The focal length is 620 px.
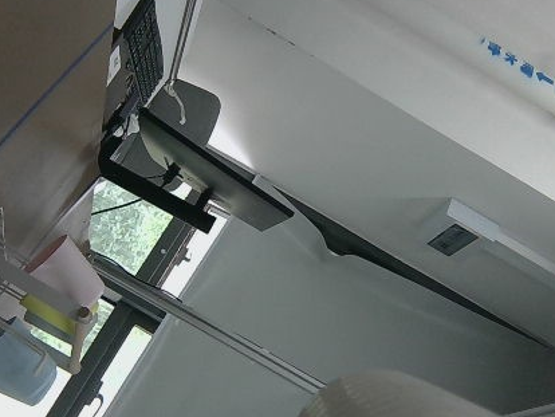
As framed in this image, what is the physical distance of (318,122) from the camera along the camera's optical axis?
105.01 inches

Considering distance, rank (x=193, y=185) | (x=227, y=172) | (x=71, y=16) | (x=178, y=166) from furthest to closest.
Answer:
(x=193, y=185) > (x=178, y=166) > (x=227, y=172) > (x=71, y=16)

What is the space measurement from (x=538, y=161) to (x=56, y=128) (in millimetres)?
2156

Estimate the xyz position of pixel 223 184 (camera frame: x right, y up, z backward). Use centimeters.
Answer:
(-9.9, 4.4, -113.7)

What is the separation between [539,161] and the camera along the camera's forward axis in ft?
8.245

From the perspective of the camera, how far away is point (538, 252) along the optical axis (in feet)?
8.964

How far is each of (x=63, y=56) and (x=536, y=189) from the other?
2155 millimetres

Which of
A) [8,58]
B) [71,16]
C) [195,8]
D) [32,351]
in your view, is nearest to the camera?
[8,58]

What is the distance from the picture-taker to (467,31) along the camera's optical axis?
8.112 ft

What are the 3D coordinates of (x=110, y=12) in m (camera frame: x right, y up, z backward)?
(-0.207, 0.242, -0.764)

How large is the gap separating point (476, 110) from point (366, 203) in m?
0.686

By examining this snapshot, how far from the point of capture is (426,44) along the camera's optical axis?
8.392 ft

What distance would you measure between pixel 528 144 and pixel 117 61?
6.489 feet

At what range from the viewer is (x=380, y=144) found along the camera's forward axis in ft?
8.568

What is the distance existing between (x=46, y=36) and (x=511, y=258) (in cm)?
250.7

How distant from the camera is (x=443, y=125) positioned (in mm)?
2441

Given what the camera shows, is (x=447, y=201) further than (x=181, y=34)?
Yes

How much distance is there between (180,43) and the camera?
5.379 ft

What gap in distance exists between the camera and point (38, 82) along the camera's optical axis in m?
0.673

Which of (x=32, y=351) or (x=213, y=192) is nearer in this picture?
(x=32, y=351)

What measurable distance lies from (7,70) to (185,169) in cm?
63.8

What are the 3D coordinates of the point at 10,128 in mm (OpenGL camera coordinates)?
(-292, 88, -670)

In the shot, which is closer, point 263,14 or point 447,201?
point 263,14
